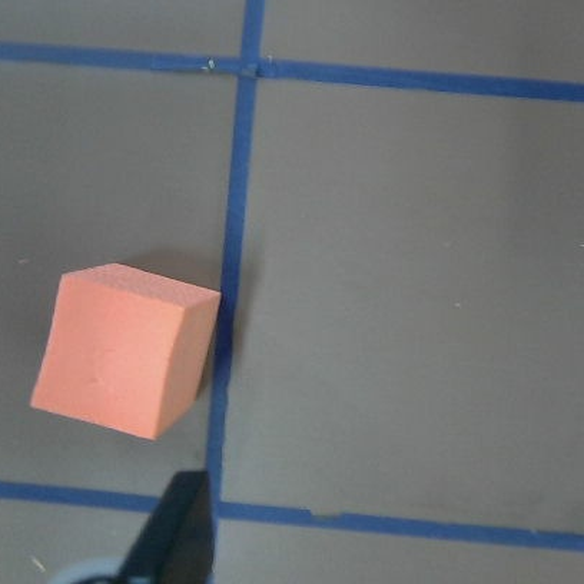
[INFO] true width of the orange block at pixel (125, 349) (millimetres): 79
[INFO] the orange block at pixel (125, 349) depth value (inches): 12
